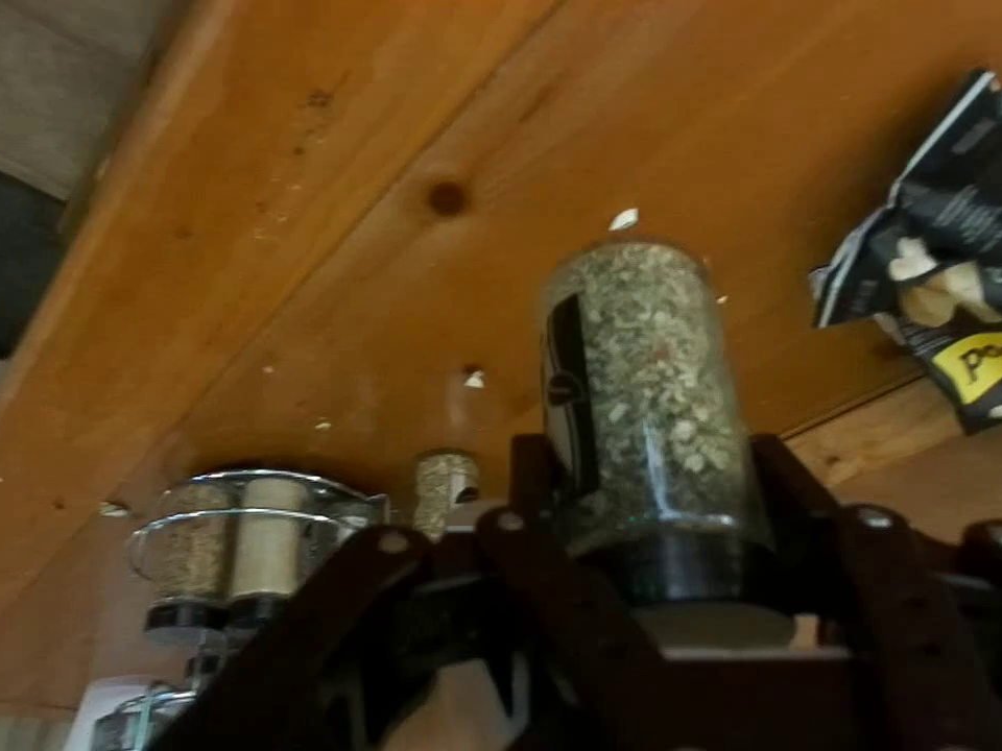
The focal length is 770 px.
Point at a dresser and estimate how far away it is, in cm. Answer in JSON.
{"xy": [349, 322], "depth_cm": 38.0}
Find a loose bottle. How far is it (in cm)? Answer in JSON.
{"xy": [438, 484], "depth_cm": 47.7}
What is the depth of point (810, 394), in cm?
45.3
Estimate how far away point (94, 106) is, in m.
1.27
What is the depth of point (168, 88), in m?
0.27
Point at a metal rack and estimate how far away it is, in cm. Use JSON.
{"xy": [255, 511], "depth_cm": 44.7}
